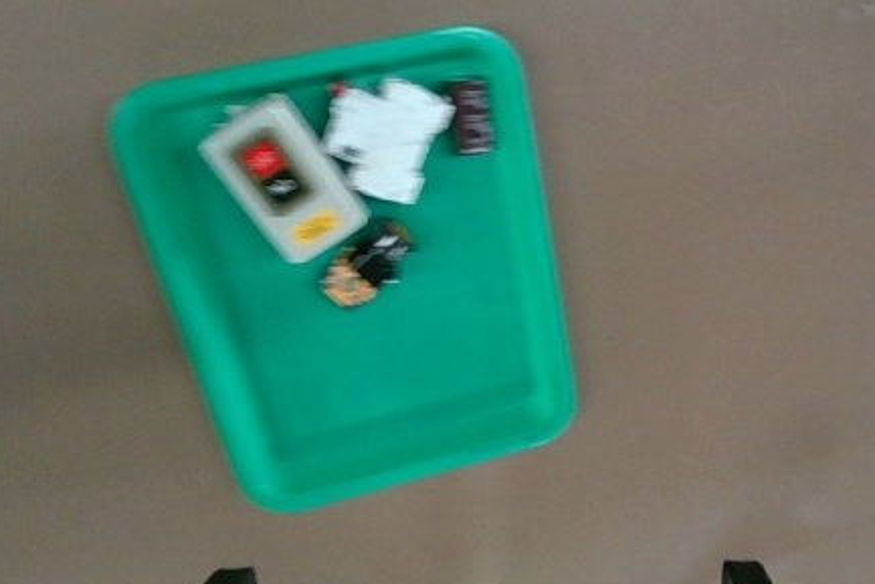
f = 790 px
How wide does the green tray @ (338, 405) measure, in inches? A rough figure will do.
11 in

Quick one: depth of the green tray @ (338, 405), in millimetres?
615 mm

